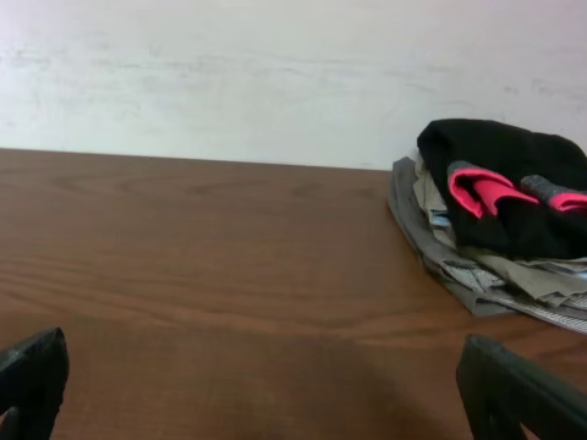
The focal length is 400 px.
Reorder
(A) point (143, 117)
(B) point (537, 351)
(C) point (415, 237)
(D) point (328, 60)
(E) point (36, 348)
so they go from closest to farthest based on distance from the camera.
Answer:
(E) point (36, 348), (B) point (537, 351), (C) point (415, 237), (D) point (328, 60), (A) point (143, 117)

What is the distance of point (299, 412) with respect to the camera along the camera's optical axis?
0.266 metres

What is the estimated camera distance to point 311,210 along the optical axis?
1.648 ft

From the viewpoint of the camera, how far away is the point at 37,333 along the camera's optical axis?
303mm

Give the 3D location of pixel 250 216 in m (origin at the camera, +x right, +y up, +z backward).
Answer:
(-0.053, 0.004, -0.479)

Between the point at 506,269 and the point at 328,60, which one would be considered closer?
the point at 506,269

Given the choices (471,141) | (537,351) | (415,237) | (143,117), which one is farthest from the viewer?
(143,117)

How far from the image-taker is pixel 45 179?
53.4cm

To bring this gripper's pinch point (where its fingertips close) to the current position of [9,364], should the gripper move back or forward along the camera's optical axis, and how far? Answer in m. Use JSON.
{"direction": "back", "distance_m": 0.024}

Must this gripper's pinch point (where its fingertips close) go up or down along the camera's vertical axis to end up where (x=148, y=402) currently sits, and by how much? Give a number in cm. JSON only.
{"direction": "down", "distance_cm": 9.0}

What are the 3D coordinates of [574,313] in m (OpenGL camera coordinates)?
(0.234, -0.078, -0.348)

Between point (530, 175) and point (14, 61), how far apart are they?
2.252ft

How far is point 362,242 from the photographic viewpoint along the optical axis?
446 millimetres

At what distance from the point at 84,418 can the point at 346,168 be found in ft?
1.578

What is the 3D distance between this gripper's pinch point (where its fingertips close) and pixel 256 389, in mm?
203

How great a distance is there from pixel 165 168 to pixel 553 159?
497mm

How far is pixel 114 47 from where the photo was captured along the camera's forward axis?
1.770 ft

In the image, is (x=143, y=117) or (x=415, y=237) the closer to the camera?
(x=415, y=237)

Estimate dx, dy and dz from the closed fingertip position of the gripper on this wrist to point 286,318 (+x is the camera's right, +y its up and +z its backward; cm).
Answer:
(0.1, -4.9, -24.5)

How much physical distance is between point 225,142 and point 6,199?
1.008 ft

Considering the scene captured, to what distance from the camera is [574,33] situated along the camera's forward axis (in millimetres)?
519

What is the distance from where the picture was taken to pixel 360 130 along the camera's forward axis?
0.590 meters

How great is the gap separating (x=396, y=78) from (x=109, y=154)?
451mm

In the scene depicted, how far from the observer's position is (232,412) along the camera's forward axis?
0.858 ft

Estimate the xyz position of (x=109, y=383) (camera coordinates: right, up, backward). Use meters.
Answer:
(-0.131, -0.116, -0.272)

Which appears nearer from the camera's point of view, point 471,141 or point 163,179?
point 471,141

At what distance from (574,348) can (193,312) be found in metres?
0.310
